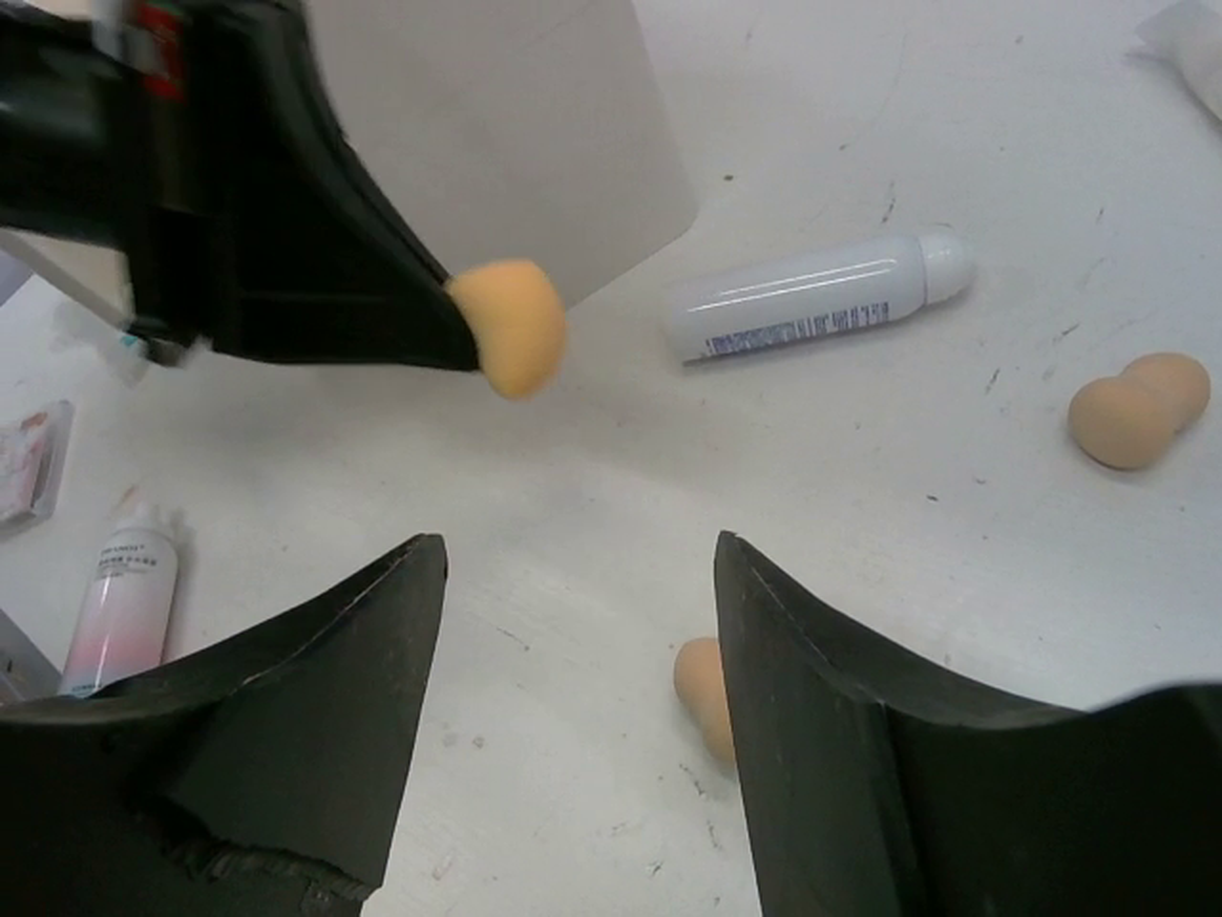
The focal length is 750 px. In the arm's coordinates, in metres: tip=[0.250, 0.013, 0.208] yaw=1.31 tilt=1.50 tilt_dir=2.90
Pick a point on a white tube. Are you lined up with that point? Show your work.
White tube: pixel (821, 298)
Spot straight below the gripper: (745, 772)
Gap right in the image ≈ 0.066 m
Gap up in the image ≈ 0.212 m
Image right, in the arm's axes = (cos(yaw), sin(yaw)) = (cos(1.31), sin(1.31)) = (0.258, 0.966)
Image up, in the arm's axes = (-sin(yaw), cos(yaw)) = (-0.966, 0.258)
Move = gap right × image right + gap up × image up = 0.066 × (0.258, 0.966) + 0.212 × (-0.966, 0.258) = (-0.188, 0.118) m
Goal = tip + move = (0.250, 0.013) + (-0.188, 0.118) = (0.062, 0.131) m
Distance to move = √((-0.188)² + 0.118²) = 0.222 m
Lined up (within 0.02 m)? 0.222 ≥ 0.02, so no
